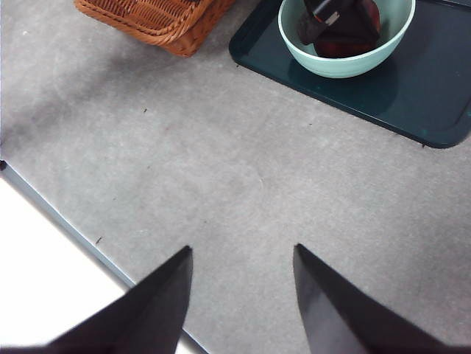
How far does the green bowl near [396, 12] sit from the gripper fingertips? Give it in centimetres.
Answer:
About 29.9 cm from the green bowl near [396, 12].
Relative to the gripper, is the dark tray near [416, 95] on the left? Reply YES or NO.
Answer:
NO.
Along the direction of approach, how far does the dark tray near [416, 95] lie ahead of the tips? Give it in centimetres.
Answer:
Something like 21.5 cm.
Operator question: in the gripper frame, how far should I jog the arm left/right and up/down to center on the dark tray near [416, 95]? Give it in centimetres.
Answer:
In the gripper frame, pointing the fingers straight at the dark tray near [416, 95] calls for a shift of 16.4 cm to the right and 2.9 cm up.
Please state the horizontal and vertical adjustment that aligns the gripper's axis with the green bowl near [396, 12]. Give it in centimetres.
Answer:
Move the gripper 14.4 cm to the right and 10.1 cm up.
